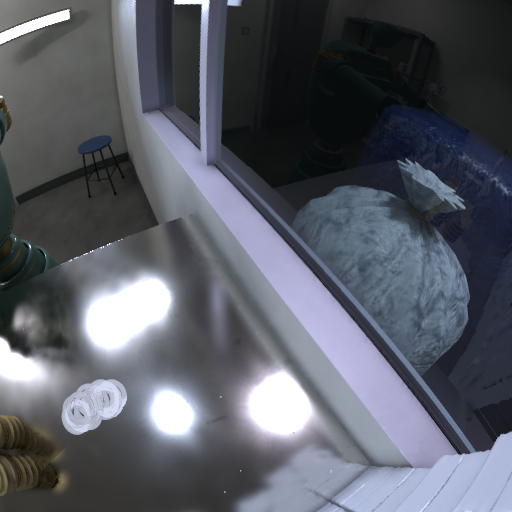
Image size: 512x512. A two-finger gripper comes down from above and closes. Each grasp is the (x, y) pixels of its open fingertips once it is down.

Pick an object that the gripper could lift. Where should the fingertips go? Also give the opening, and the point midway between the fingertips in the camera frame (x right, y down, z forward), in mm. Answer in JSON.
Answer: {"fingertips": [[92, 380], [112, 422]], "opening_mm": 87, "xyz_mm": [-270, 253, 336]}

